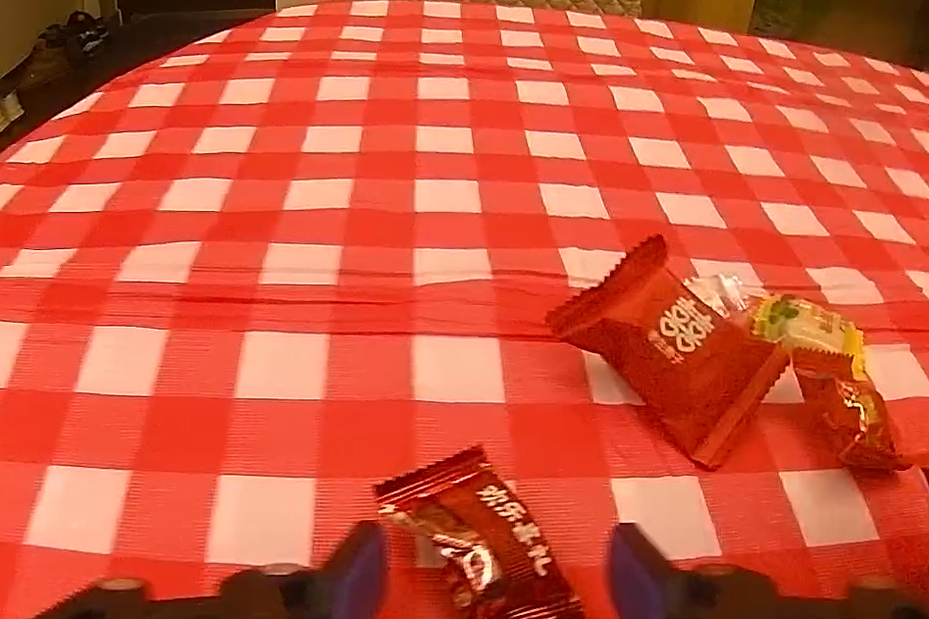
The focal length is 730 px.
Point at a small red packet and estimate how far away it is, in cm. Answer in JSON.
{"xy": [853, 414], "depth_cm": 20.6}
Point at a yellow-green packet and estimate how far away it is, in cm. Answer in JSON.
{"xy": [807, 327], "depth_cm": 24.6}
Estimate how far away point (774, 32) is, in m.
1.24
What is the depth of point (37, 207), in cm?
27.8
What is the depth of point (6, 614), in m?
0.15
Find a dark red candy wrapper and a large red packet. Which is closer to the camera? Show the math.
Dark red candy wrapper: at (482, 551), depth: about 16.7 cm
Large red packet: at (674, 351), depth: about 21.1 cm
Depths: 16.7 < 21.1
Closer to the camera: dark red candy wrapper
